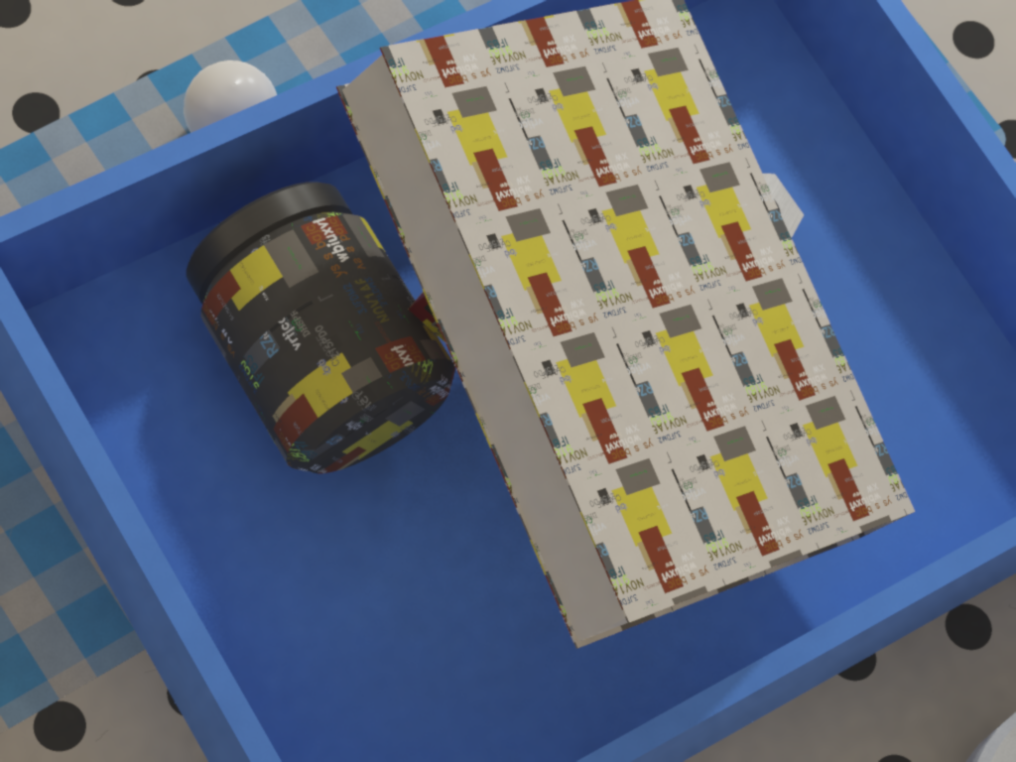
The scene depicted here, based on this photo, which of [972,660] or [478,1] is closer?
[972,660]

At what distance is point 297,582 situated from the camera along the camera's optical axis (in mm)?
1058

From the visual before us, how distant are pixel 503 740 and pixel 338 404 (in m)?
0.150

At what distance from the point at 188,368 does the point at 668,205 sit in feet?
0.693

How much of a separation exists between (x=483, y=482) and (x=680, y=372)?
0.125 m

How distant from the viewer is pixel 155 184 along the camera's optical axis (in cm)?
104.8

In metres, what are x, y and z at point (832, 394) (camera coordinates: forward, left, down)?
(1.037, -0.126, 0.005)

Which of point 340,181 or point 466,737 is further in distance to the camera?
point 340,181

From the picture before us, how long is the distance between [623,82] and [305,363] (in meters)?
0.165

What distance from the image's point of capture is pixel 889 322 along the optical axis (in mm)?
1146

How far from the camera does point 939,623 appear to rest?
1.098m

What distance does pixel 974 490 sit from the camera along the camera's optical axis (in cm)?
112.1

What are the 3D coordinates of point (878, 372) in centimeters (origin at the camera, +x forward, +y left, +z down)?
(113.6, -15.8, -0.4)

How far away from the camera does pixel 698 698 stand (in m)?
0.989

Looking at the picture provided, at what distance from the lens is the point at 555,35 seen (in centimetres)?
102.5

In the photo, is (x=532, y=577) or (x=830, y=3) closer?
(x=532, y=577)

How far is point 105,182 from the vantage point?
3.395 ft

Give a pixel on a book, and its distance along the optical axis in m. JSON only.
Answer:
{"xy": [622, 307], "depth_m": 0.993}
